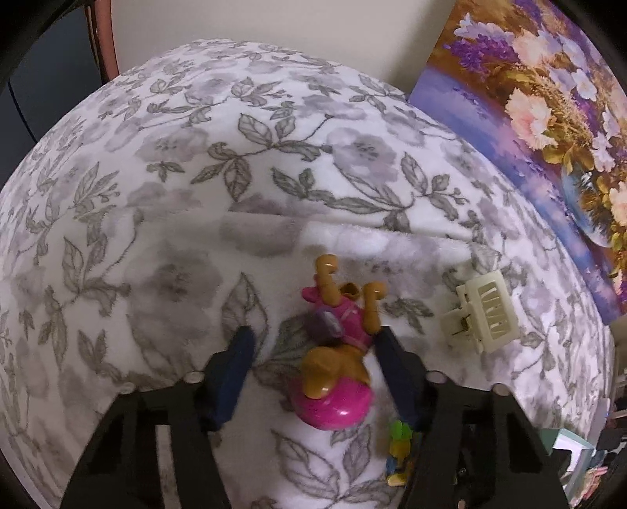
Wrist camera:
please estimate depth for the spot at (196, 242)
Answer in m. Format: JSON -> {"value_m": 0.135}
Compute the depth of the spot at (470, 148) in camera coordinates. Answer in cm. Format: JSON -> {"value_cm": 23.5}
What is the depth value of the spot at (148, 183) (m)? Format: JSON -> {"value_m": 0.148}
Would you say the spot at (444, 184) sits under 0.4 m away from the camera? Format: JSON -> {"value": true}
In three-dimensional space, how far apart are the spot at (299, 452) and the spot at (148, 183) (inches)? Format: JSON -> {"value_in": 8.3}
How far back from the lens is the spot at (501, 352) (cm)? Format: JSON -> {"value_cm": 13.9}
